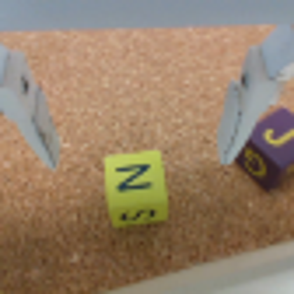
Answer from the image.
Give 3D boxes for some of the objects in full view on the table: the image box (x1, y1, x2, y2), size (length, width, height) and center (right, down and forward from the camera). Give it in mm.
- yellow letter cube: [105, 150, 168, 228], [36, 35, 35], [-7, 28, 231] mm

